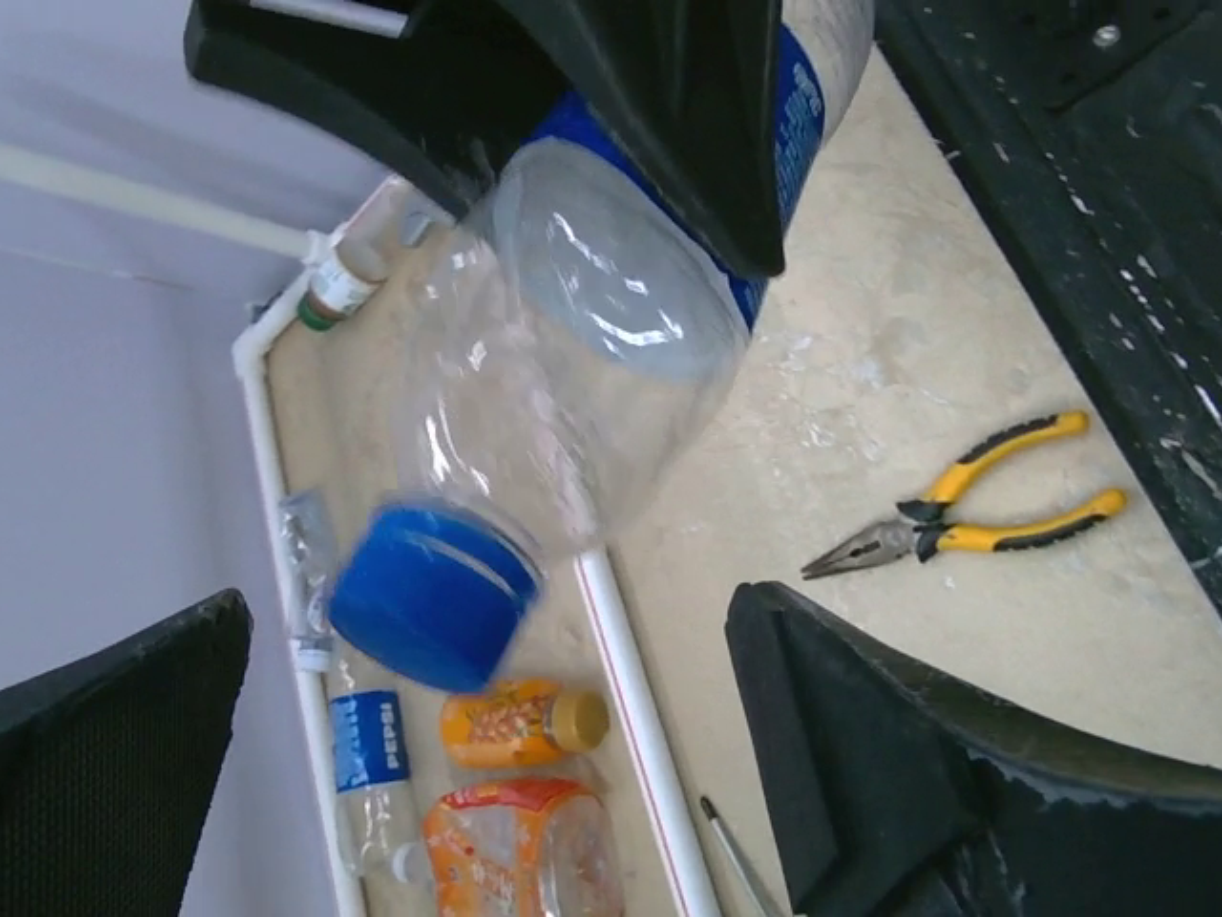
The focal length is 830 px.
After turning this image a quarter turn clockwise, is the orange bottle pack at [514, 831] above or below the yellow-handled pliers at [913, 533]?
Answer: above
If you stuck a marker halfway between the label at [369, 730] and the yellow-handled pliers at [913, 533], which side of the marker would the yellow-handled pliers at [913, 533] be on, left or right?
Answer: right
Panning which way, right or left, would carry the label at [369, 730] out of view before it ever reaches the centre?
Answer: right
